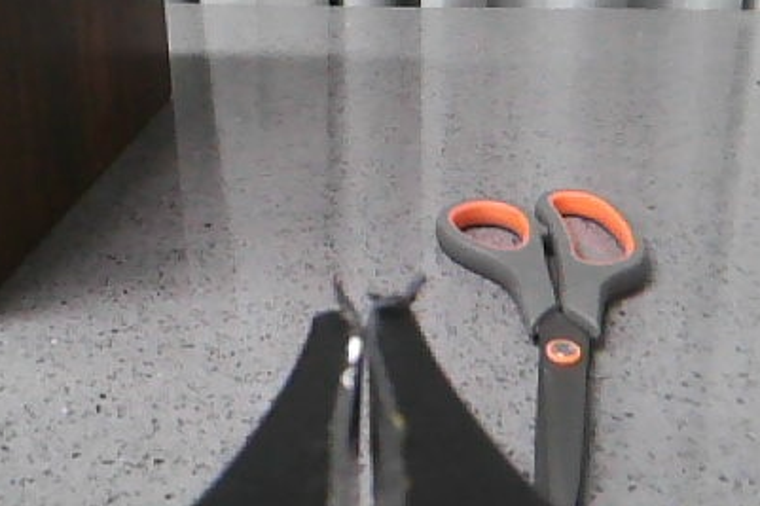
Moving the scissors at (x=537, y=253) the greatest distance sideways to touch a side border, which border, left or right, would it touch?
Left.
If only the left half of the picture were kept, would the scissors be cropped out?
Yes.
